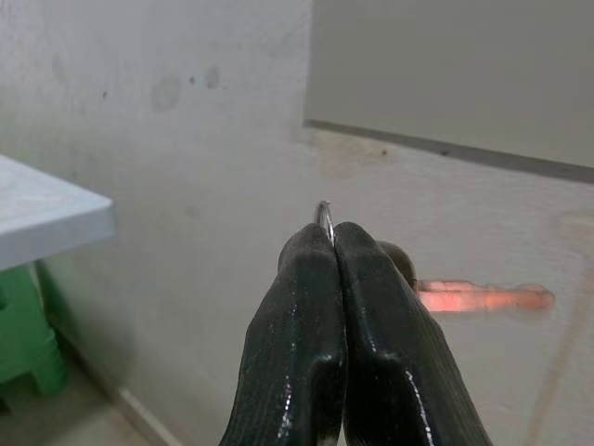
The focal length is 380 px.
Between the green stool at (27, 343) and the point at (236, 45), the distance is 36.8 inches.
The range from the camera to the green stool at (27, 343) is 36.4 inches.
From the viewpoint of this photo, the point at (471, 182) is 11.7 inches away.
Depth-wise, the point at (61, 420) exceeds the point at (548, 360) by 24.4 inches.
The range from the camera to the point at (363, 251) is 3.1 inches.
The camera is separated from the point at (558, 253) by 10.8 inches.
